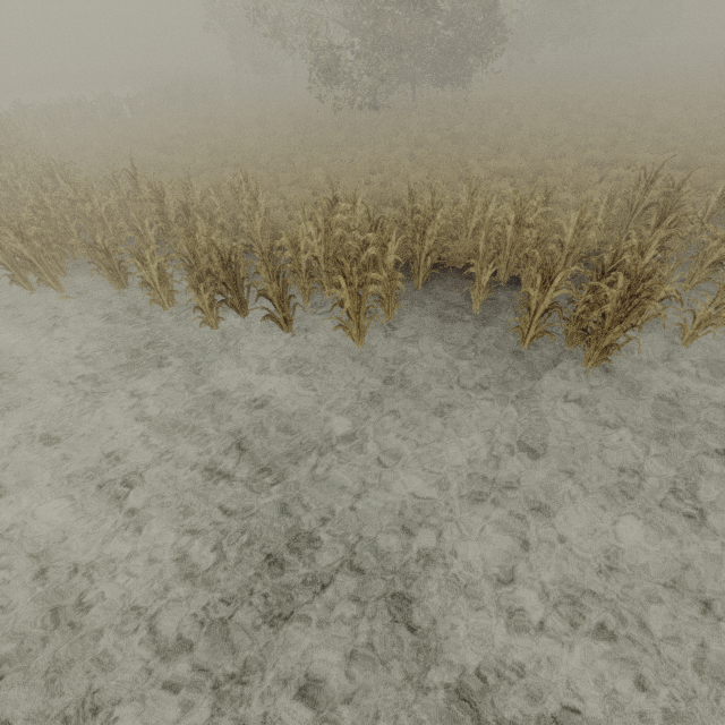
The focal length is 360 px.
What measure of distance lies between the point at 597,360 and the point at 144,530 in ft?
23.2

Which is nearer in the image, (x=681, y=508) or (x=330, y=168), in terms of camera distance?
(x=681, y=508)

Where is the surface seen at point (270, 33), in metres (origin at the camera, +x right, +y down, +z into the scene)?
(-4.93, -17.57, 19.36)

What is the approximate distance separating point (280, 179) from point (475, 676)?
14.2 m

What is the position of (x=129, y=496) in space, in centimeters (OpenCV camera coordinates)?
(-317, 183, 493)

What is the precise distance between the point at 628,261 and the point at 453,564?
5503mm

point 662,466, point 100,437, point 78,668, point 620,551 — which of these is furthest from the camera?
point 100,437

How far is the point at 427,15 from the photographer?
15.2 m

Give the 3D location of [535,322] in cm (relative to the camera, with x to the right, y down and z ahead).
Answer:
(292, -68, 614)

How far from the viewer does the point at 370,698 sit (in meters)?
3.37

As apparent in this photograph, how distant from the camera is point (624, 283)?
19.6 ft

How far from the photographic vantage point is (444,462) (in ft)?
16.6

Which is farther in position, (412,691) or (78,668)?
(78,668)

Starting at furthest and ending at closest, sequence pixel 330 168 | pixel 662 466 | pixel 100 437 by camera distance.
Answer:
pixel 330 168 → pixel 100 437 → pixel 662 466

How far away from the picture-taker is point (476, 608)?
3.83 metres

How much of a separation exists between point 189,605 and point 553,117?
2357 centimetres

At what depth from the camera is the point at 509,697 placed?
3.33m

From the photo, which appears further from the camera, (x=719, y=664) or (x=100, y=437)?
(x=100, y=437)

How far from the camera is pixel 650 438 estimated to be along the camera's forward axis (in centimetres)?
520

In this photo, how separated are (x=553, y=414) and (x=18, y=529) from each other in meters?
7.56

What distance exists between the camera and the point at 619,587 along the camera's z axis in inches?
154

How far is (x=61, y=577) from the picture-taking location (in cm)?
424

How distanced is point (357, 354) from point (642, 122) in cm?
2120
